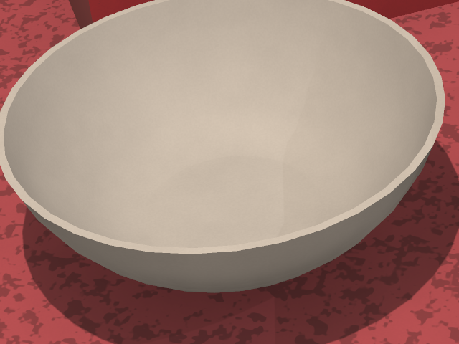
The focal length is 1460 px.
| camera-to-bowl located at (221, 137) distance | 0.604m |
| Distance (the point at (313, 213), the point at (320, 164)) | 0.028m |
| the point at (194, 158) depth (from camera) | 0.597m |
| distance between the bowl located at (221, 137) and the point at (365, 178) | 0.071m |
